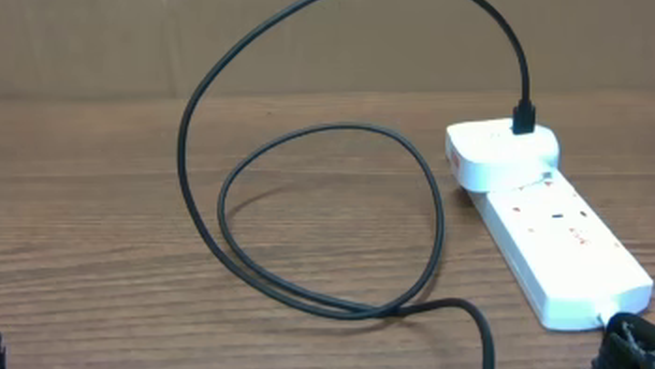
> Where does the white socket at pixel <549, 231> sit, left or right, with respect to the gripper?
right
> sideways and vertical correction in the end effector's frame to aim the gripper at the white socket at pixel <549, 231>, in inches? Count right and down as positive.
[5.8, 5.7]
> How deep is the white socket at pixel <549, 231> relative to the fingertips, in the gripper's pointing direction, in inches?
9.3
